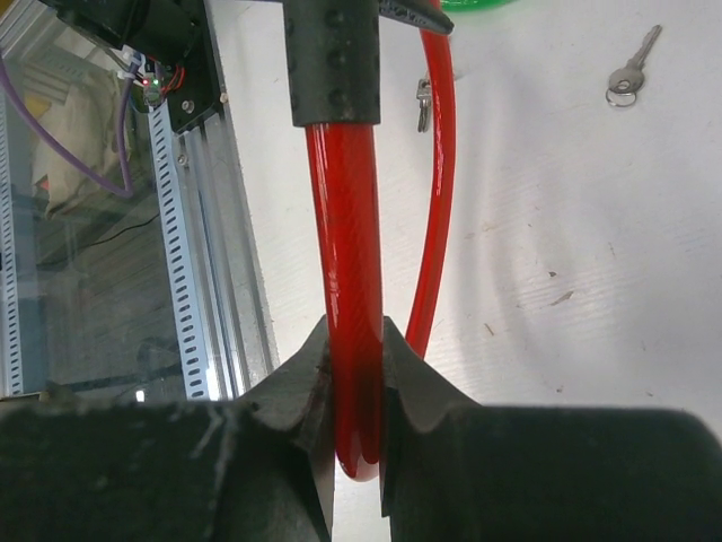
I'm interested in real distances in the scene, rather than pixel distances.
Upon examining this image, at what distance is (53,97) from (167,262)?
0.710 m

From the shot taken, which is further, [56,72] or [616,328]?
[56,72]

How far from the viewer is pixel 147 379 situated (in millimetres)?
473

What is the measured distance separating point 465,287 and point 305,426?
0.840 feet

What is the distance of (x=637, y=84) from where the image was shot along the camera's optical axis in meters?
0.262

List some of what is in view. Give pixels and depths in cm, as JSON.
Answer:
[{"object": "black dimpled sleeve", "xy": [333, 58], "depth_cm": 8.3}, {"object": "white table", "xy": [564, 283], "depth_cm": 27.4}, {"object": "loose silver key", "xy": [626, 68], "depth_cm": 26.5}]

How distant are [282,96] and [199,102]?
0.358 feet

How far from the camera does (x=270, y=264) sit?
0.395 meters

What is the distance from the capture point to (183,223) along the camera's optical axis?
0.462m

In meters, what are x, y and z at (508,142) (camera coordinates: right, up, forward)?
(0.099, 0.090, 0.299)

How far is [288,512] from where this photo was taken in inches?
2.38

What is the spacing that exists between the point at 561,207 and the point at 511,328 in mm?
84

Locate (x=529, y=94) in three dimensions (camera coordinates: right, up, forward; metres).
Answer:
(0.113, 0.121, 0.294)

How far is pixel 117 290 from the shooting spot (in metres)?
0.523

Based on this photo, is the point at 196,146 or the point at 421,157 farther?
the point at 196,146

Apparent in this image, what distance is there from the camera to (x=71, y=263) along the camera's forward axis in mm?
592

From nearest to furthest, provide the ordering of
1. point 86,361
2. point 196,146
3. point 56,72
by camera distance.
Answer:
1. point 196,146
2. point 86,361
3. point 56,72

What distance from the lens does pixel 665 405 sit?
0.244 m
